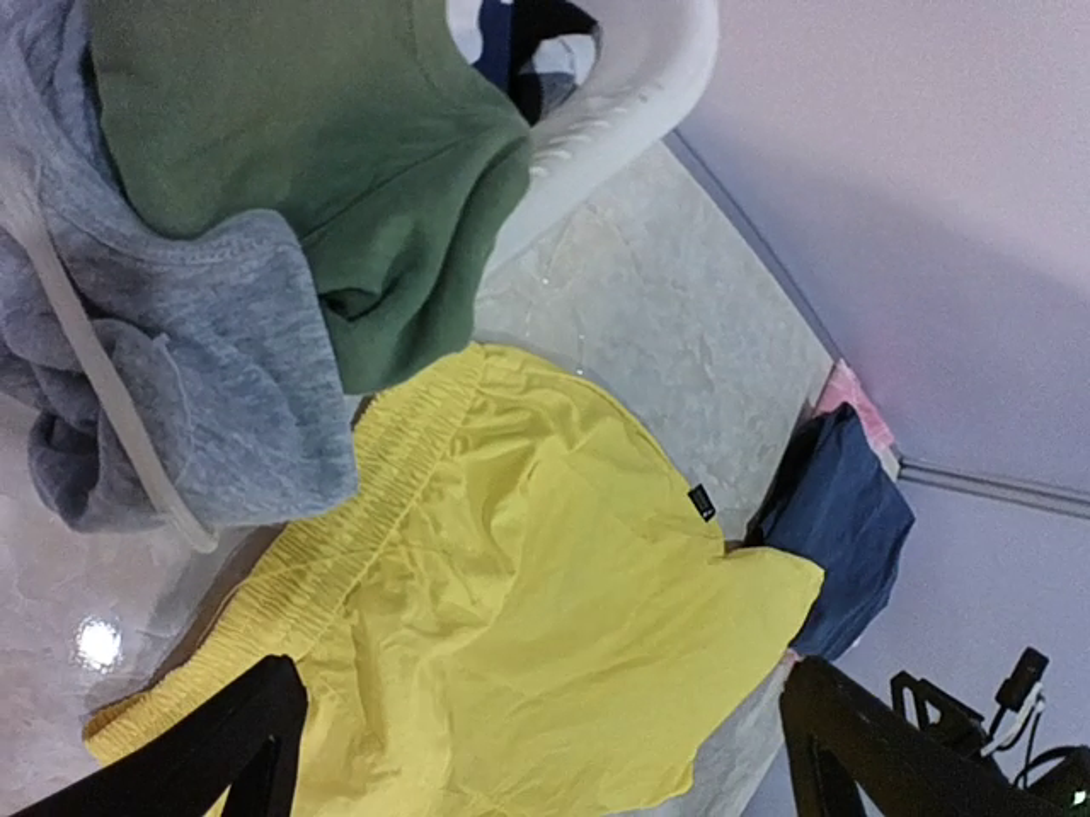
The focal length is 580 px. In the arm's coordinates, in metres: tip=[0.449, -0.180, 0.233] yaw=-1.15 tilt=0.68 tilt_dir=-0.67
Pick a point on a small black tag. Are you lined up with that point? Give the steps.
Small black tag: pixel (699, 494)
Going straight down, the gripper lands at: (283, 450)
Offset right in the picture ≈ 0.303 m
Offset up in the picture ≈ -0.071 m
Picture right, in the arm's axes = (cos(yaw), sin(yaw)) = (cos(-1.15), sin(-1.15)) = (0.408, -0.913)
Picture up, in the arm's axes = (-sin(yaw), cos(yaw)) = (0.913, 0.408)
Move = offset right × picture right + offset up × picture up = 0.303 × (0.408, -0.913) + (-0.071) × (0.913, 0.408) = (0.059, -0.306) m
New position = tip + move = (0.449, -0.180) + (0.059, -0.306) = (0.508, -0.486) m
Distance to move = √(0.059² + (-0.306)²) = 0.312 m
Lined up (within 0.02 m)? 0.312 ≥ 0.02, so no
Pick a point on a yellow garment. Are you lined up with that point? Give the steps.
Yellow garment: pixel (520, 628)
Going straight down, the gripper lands at: (283, 450)
Offset right in the picture ≈ 0.137 m
Offset up in the picture ≈ -0.137 m
Picture right, in the arm's axes = (cos(yaw), sin(yaw)) = (cos(-1.15), sin(-1.15)) = (0.408, -0.913)
Picture up, in the arm's axes = (-sin(yaw), cos(yaw)) = (0.913, 0.408)
Move = offset right × picture right + offset up × picture up = 0.137 × (0.408, -0.913) + (-0.137) × (0.913, 0.408) = (-0.069, -0.181) m
New position = tip + move = (0.449, -0.180) + (-0.069, -0.181) = (0.380, -0.361) m
Distance to move = √((-0.069)² + (-0.181)²) = 0.194 m
Lined up (within 0.02 m)? 0.194 ≥ 0.02, so no
